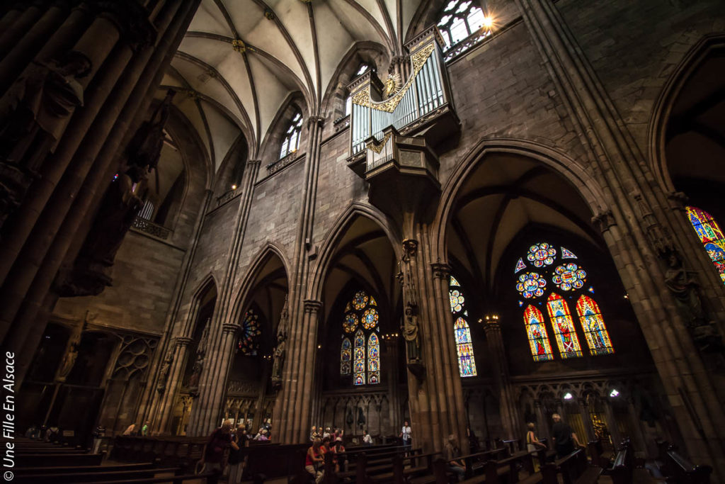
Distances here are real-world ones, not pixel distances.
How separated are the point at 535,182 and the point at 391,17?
7.43 metres

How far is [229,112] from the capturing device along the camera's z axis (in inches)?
628

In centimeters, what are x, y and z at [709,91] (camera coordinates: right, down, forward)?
(701, -305, 681)

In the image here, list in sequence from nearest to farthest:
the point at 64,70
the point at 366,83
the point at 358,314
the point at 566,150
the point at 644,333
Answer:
the point at 64,70, the point at 644,333, the point at 566,150, the point at 366,83, the point at 358,314

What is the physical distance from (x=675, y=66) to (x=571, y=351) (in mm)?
8055

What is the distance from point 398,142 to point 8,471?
744 cm

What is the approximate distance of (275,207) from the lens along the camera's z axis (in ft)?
41.2

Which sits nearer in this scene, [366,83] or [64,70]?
[64,70]

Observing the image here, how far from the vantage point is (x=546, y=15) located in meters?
7.44

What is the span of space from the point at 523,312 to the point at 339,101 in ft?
34.7

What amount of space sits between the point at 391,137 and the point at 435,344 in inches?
183

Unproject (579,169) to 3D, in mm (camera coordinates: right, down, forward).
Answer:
(3840, -1278, 5961)

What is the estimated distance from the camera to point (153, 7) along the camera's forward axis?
4871 mm

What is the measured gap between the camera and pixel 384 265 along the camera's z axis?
13.8 meters

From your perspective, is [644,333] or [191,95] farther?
[191,95]

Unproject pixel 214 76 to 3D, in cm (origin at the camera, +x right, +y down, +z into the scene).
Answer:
(-663, -737, 1505)

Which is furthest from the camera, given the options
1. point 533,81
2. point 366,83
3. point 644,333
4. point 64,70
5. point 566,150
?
point 366,83

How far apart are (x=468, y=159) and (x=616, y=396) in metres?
7.85

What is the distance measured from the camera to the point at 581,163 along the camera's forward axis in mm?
6020

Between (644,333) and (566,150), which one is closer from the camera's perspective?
(644,333)

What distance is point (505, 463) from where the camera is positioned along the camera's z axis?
13.6 feet

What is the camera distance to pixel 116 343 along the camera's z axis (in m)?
12.2

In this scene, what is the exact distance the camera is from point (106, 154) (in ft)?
13.0
